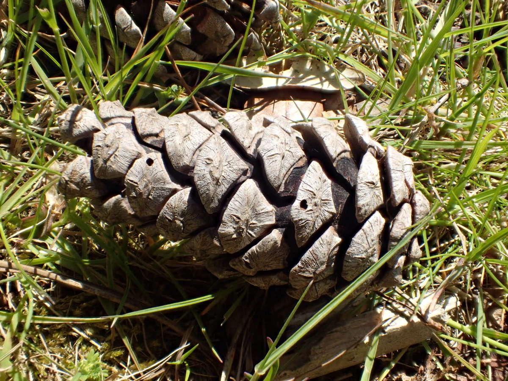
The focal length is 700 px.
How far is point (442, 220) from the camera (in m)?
0.293
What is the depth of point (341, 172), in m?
0.248
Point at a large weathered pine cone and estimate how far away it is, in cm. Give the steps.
Position in the image: (251, 192)
Edges: (63, 136), (418, 220)
Size in the image = √((418 − 63)² + (220 − 136)²) = 365 px
Real size ≈ 12.8 cm
Distance from the camera = focal length × real size ÷ size in the image = 700 × 12.8 ÷ 365 = 24.5 cm
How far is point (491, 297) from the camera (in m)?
0.293
